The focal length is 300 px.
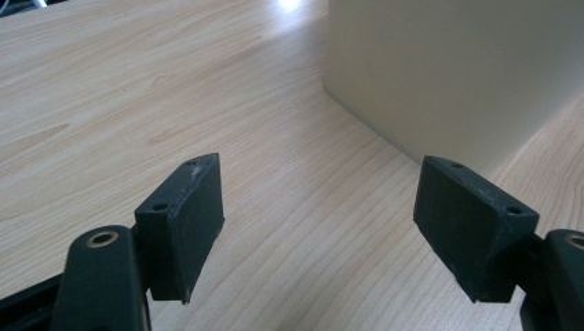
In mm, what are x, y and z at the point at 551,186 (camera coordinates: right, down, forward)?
(162, 13, 185)

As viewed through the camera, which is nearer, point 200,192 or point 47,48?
point 200,192

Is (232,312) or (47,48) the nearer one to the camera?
(232,312)

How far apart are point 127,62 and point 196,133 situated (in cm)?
11.0

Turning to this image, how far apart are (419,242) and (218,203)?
114 mm

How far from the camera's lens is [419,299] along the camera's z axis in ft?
0.467

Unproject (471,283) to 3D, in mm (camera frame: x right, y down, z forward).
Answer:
(47, 30, 77)

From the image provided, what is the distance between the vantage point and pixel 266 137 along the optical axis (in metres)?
0.204

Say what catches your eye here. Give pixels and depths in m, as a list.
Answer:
- cream square tub [446,68]: 0.147 m

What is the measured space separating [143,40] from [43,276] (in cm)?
21.5

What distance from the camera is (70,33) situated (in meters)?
0.280

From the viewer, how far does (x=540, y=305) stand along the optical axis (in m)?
0.064

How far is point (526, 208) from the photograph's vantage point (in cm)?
6.9

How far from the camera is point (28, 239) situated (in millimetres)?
155

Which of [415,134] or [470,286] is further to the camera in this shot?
[415,134]

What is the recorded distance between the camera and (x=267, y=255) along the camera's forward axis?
15.4 centimetres

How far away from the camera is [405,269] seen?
151mm

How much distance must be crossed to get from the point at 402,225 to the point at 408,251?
1.5cm
